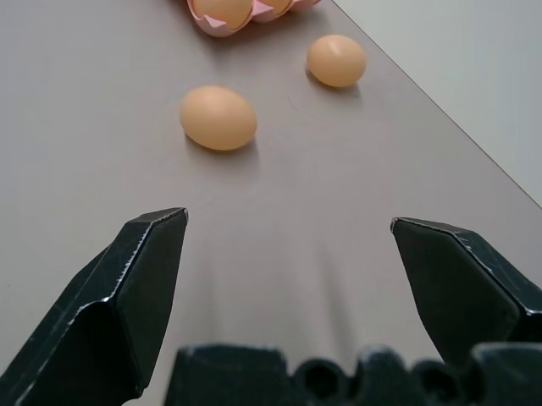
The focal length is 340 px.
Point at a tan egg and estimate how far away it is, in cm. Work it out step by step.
Position in the image: (335, 58)
Edges: (316, 40), (357, 81)
Apparent size = sqrt((357 - 316)^2 + (81 - 40)^2) = 58 px
Actual size: about 4.6 cm
Distance = focal length * actual size / apparent size = 340 * 4.6 / 58 = 27.0 cm
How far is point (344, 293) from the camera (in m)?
0.202
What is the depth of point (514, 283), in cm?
6.2
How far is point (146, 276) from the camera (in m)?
0.068
